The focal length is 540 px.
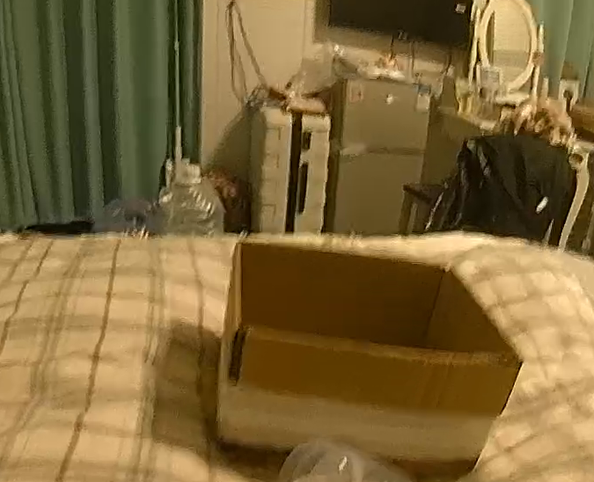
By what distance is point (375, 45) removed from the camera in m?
2.492

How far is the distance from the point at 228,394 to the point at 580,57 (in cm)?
314.7

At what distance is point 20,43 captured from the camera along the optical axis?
83.49 inches

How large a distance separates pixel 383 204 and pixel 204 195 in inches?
32.34

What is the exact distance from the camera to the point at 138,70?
7.771 feet

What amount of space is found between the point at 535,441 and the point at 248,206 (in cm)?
203.8

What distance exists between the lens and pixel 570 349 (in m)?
0.526

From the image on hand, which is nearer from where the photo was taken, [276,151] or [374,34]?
[276,151]

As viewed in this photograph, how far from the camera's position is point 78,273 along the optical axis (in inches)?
21.54

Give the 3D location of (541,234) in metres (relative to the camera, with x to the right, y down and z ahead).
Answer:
(0.793, -0.052, 1.631)

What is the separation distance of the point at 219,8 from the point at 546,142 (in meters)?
1.500

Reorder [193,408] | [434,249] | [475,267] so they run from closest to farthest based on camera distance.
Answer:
[193,408], [475,267], [434,249]

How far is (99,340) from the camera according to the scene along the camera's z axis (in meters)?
0.438

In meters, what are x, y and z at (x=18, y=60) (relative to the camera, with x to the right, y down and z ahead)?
(-1.200, -0.878, 2.133)

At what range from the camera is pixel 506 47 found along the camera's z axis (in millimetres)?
2579

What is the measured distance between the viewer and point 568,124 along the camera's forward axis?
1659 mm

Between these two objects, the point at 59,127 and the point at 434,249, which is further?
the point at 59,127

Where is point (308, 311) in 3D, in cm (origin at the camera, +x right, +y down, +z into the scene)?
(1.2, 7.0, 53.5)

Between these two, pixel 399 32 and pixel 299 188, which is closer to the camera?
pixel 299 188

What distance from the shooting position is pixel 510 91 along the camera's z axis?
2.595 meters

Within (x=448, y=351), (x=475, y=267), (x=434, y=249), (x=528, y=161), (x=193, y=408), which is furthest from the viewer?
(x=528, y=161)

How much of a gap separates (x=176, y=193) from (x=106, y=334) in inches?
59.43

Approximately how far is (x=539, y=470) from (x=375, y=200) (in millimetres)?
2042
